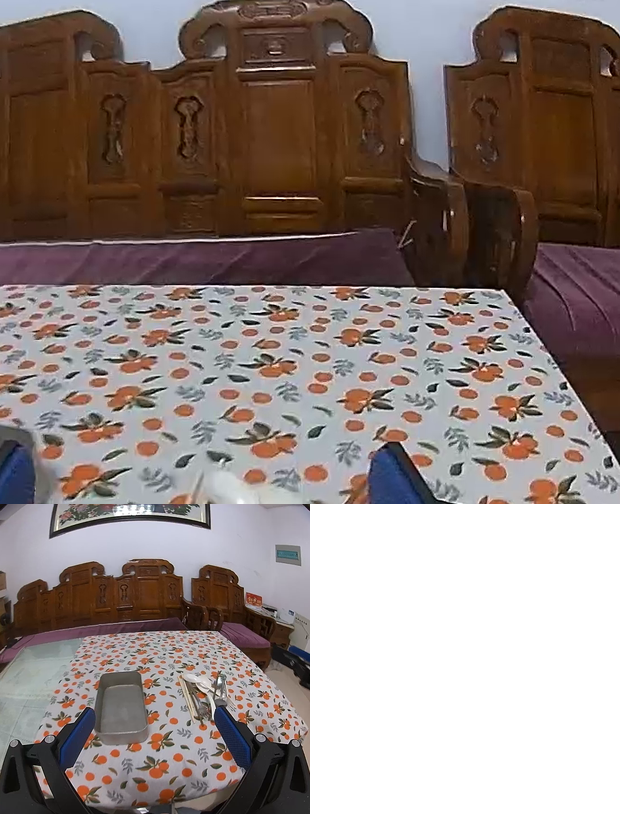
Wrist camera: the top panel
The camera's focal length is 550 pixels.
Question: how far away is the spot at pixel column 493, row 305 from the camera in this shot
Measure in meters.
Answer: 0.80

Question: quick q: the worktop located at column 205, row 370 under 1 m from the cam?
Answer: yes

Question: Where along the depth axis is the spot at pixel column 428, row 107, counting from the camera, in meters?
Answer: 1.50

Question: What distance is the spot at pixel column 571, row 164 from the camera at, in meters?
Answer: 1.44

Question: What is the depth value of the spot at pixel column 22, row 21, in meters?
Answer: 1.44

